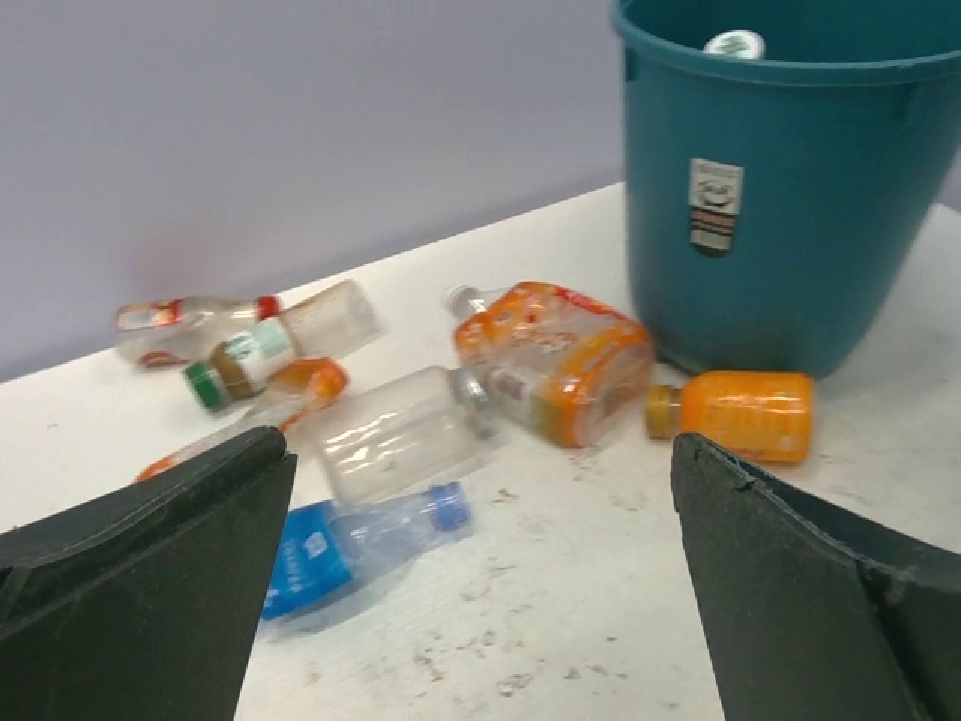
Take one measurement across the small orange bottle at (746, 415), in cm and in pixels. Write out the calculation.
Physical size ≈ 11.3 cm
Opposite edges: (646, 409), (810, 419)
Apparent size = √((810 - 646)² + (419 - 409)²) = 164 px
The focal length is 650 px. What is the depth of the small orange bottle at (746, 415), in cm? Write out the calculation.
Depth = focal length × physical size / apparent size = 650 × 11.3 / 164 = 44.8 cm
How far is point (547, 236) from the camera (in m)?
0.72
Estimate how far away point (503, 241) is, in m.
0.73
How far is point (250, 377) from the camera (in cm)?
55.5
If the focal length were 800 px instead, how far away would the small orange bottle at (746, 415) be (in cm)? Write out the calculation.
Depth = focal length × physical size / apparent size = 800 × 11.3 / 164 = 55.1 cm
